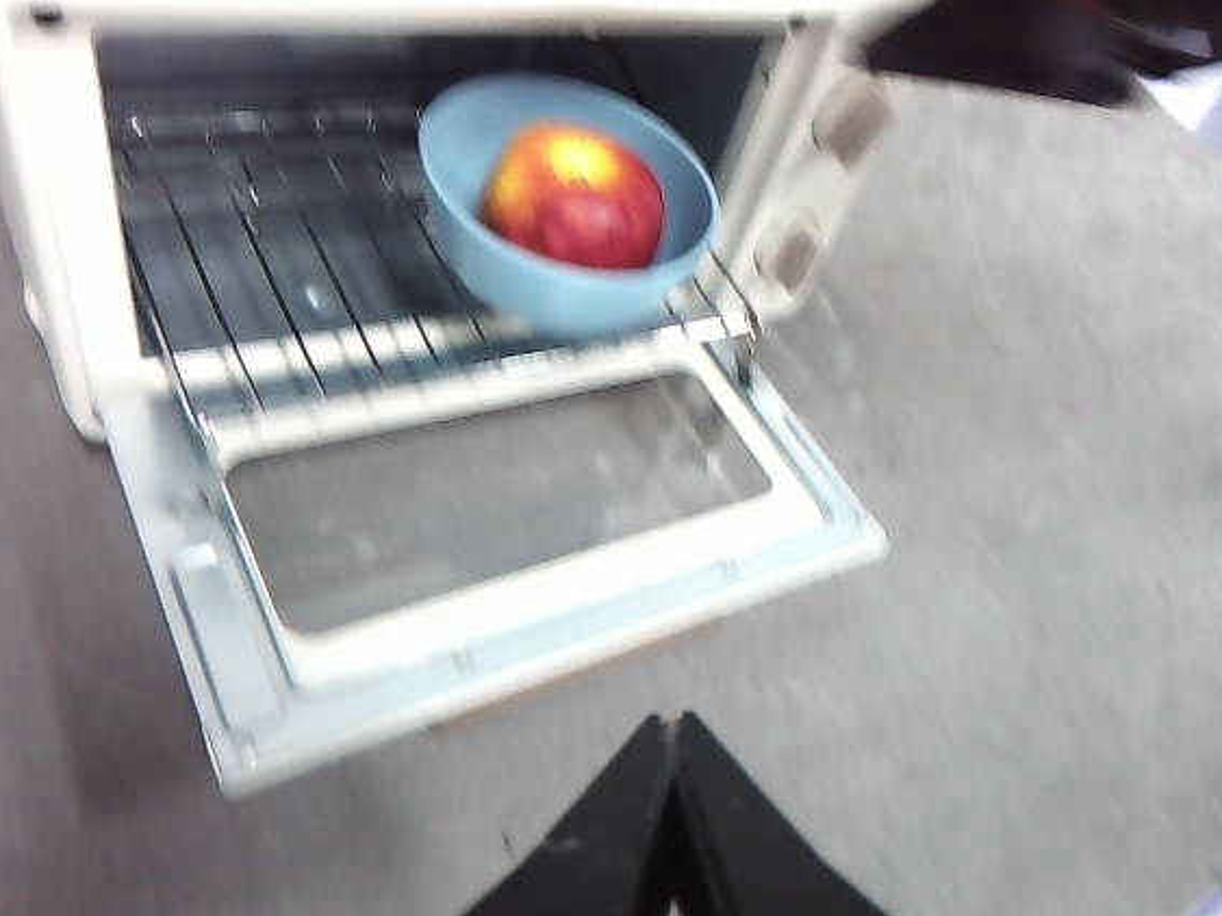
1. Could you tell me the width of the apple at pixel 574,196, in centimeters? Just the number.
7
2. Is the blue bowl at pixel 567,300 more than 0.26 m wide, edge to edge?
Nope
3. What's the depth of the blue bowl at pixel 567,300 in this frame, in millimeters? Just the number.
378
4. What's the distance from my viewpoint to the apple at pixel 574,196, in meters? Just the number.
0.37
